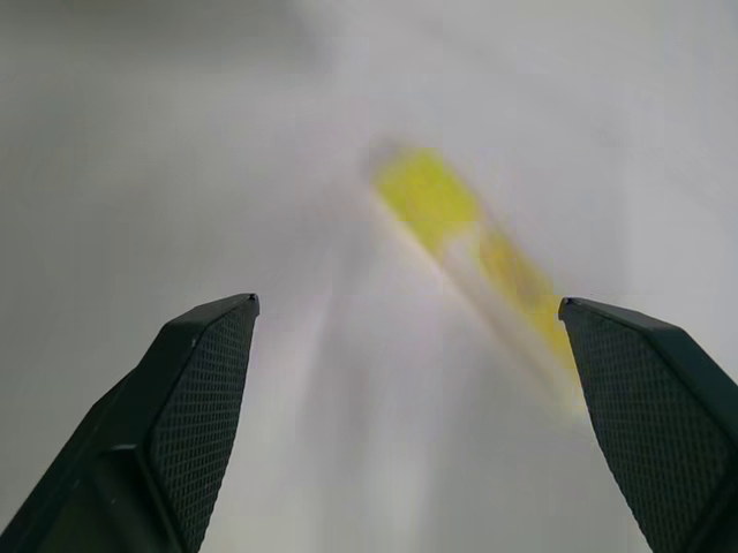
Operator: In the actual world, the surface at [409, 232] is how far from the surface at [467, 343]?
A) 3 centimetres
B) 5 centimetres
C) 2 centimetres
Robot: B)
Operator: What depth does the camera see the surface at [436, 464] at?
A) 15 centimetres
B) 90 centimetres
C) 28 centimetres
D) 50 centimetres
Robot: A)
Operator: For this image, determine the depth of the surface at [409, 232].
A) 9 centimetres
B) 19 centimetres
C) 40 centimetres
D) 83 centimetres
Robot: B)
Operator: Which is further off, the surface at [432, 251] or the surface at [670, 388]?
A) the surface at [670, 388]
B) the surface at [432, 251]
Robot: B)
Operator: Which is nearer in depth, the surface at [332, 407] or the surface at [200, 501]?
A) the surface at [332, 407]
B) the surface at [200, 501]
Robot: B)
